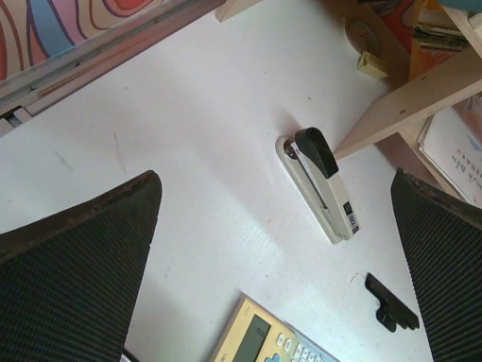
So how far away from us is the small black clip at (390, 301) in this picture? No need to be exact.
48cm
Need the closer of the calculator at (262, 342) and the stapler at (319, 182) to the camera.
The calculator
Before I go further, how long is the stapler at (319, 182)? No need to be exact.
14cm
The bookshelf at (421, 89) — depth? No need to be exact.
49cm
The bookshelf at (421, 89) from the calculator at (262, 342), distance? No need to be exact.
35cm
